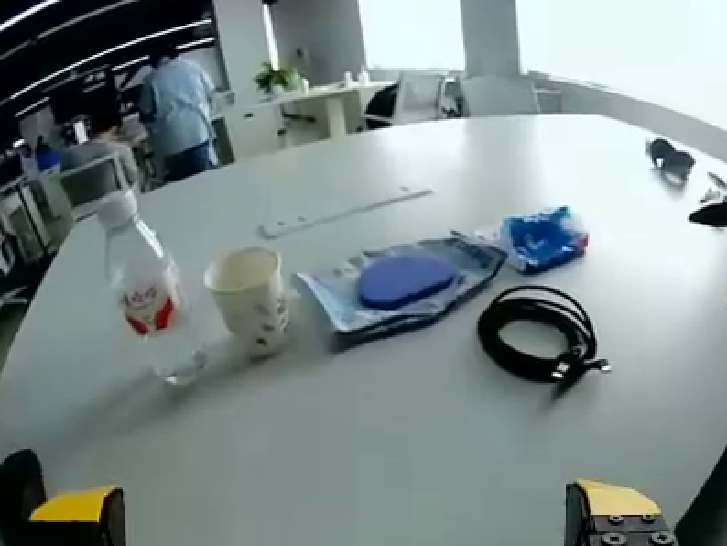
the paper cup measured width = 6 cm
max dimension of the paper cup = 10 cm
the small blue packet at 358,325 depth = 34 cm
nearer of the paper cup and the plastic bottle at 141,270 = The plastic bottle
